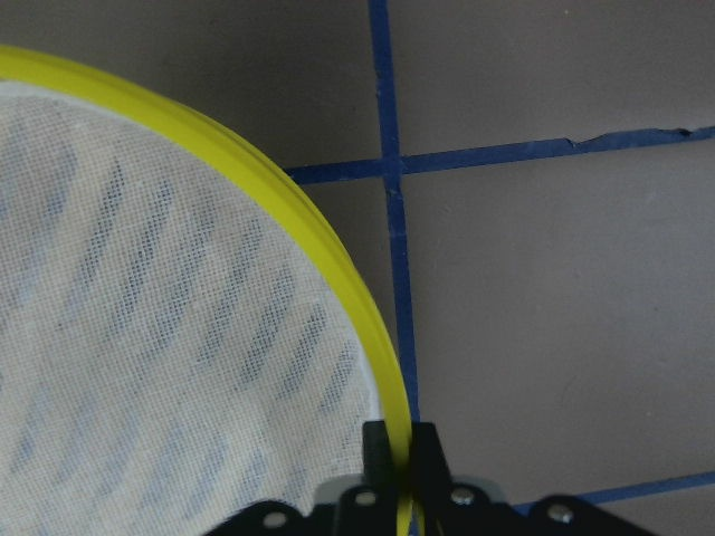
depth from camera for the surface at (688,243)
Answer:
12.4 inches
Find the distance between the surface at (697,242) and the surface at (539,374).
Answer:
4.9 inches
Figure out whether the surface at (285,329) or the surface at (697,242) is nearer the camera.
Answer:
the surface at (285,329)
